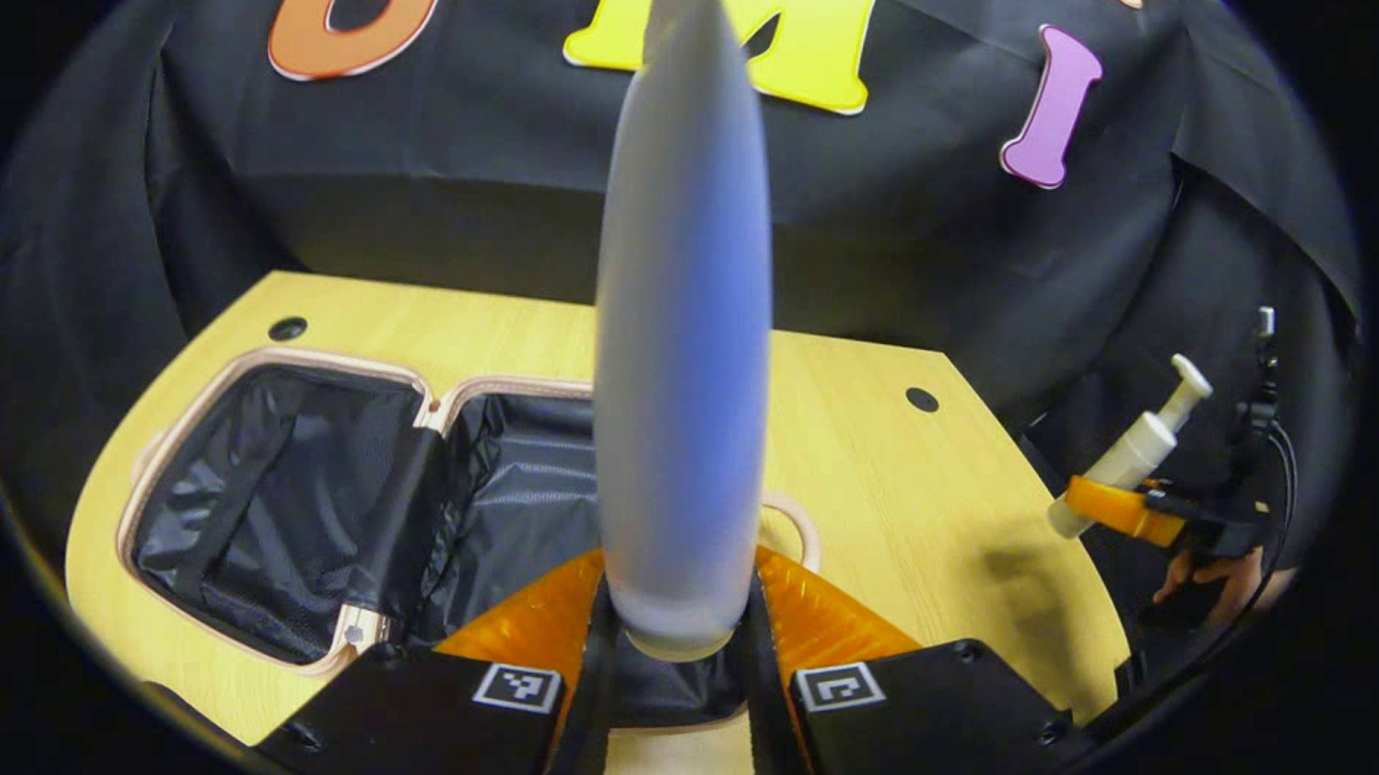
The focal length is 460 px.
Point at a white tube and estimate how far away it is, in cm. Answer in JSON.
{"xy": [683, 375], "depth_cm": 7.0}
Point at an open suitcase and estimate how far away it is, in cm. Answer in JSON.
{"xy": [340, 507], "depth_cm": 21.8}
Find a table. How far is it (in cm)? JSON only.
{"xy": [912, 492], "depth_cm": 41.7}
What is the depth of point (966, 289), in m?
0.613
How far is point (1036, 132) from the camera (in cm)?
43.7
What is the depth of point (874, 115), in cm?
43.7
